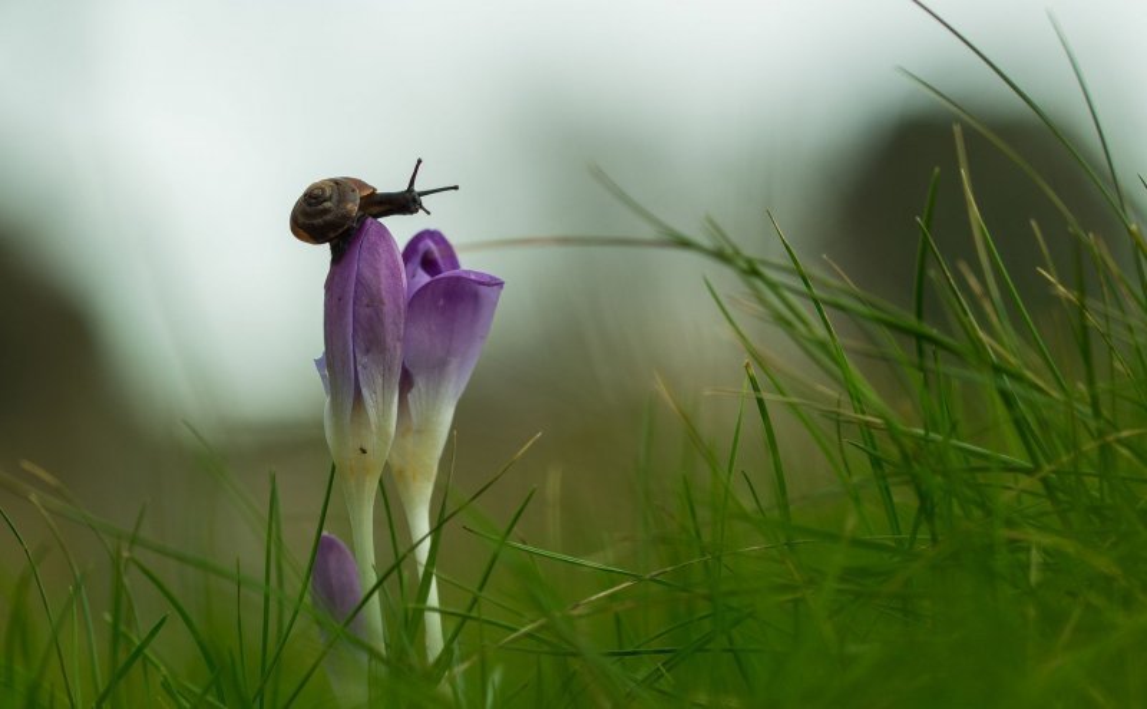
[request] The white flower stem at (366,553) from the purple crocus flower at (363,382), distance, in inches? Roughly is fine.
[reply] 1 in.
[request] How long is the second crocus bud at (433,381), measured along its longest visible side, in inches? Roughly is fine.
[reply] 3 in.
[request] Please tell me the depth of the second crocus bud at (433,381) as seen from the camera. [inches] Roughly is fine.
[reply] 13 in.
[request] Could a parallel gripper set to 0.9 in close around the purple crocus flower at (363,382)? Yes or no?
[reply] Yes.
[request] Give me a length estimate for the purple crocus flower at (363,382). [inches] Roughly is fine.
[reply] 3 in.
